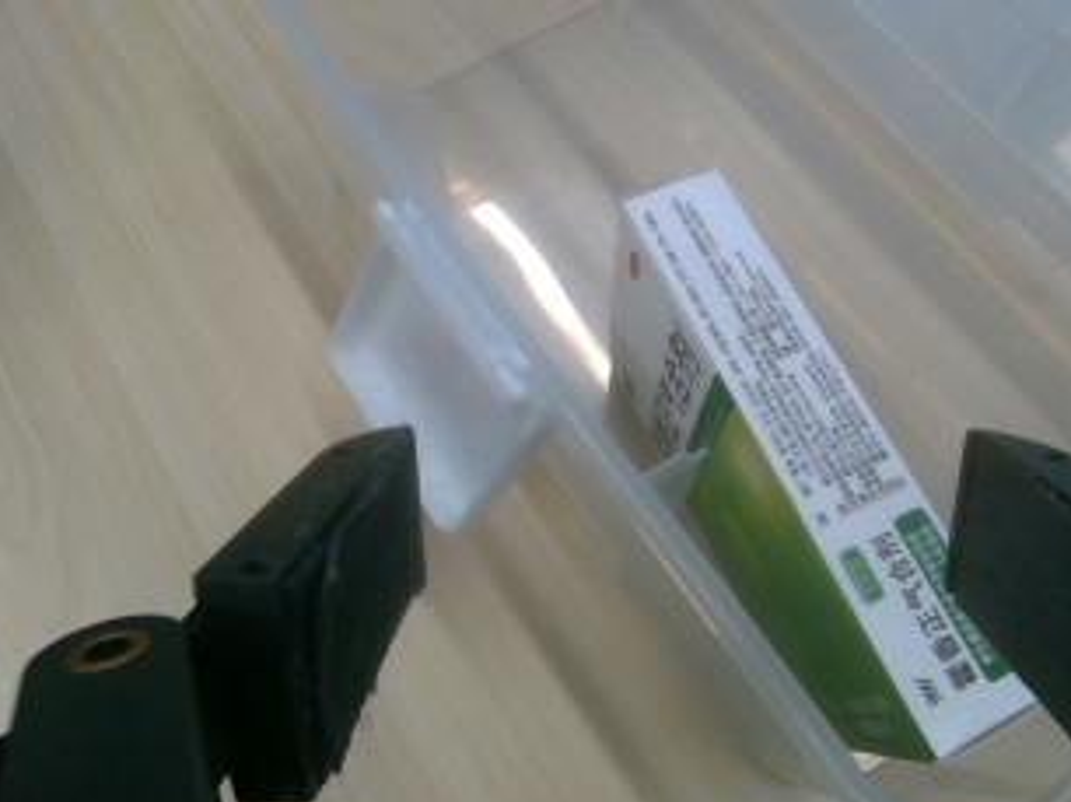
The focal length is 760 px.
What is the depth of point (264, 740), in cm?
6.9
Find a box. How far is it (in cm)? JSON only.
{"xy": [810, 506], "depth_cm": 15.6}
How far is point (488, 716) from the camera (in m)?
0.23
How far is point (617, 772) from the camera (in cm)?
22.6
